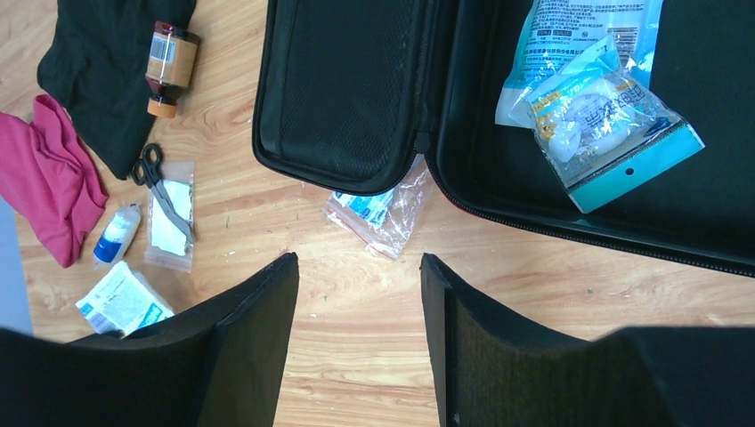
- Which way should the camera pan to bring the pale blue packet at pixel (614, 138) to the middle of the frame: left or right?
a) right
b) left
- a
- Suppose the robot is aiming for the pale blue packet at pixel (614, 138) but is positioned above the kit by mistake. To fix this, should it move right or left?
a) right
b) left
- a
